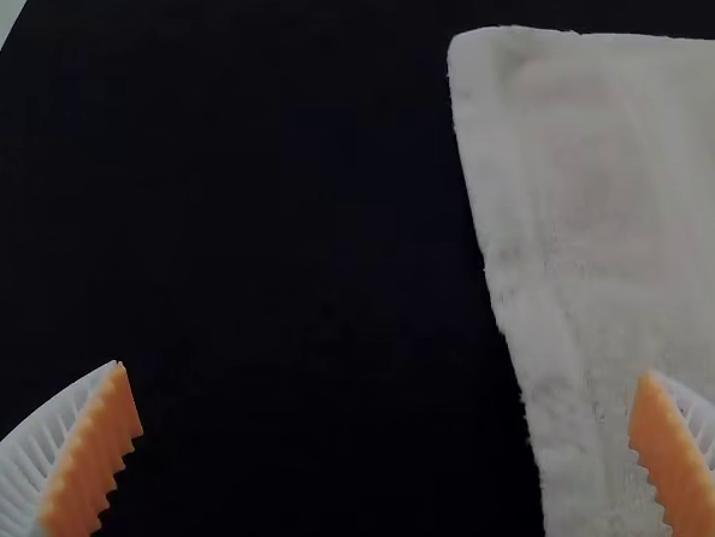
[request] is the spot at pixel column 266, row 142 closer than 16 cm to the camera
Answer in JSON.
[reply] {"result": false}
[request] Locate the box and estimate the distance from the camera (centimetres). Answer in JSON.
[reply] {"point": null, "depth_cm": null}
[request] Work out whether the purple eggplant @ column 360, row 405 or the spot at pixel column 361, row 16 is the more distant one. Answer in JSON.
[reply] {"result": null}
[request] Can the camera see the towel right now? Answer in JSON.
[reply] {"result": true}
